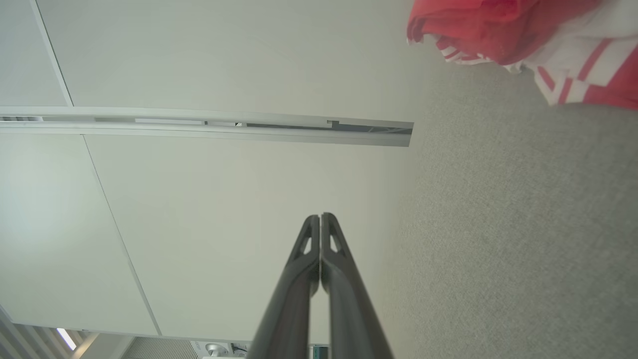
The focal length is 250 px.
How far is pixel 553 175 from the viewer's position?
0.142 meters

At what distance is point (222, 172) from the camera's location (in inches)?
29.92

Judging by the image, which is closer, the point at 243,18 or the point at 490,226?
the point at 490,226

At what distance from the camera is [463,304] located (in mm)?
222

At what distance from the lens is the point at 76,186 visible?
30.72 inches

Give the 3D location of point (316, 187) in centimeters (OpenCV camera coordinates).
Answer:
(-1.1, -3.8, 76.8)

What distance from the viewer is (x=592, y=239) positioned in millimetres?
117

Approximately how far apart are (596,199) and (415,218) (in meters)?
0.253

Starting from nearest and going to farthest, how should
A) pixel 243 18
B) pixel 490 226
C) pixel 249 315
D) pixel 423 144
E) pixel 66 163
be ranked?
pixel 490 226 < pixel 423 144 < pixel 243 18 < pixel 66 163 < pixel 249 315

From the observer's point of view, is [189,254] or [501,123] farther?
[189,254]

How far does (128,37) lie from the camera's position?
1.997ft

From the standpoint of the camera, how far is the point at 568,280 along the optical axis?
0.128 m

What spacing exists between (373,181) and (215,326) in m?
0.881

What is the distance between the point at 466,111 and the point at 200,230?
0.838 m

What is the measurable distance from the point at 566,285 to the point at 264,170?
709 mm

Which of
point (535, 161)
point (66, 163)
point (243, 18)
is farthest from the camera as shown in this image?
point (66, 163)

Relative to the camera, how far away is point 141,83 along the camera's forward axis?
0.659 m

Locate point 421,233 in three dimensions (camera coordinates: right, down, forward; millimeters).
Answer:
(140, 46, 339)

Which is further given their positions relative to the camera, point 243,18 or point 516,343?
point 243,18

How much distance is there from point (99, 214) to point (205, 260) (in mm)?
379

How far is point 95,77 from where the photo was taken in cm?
65.3

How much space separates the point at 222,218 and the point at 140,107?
15.58 inches

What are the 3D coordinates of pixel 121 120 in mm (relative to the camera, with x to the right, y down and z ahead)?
(-573, -229, 700)
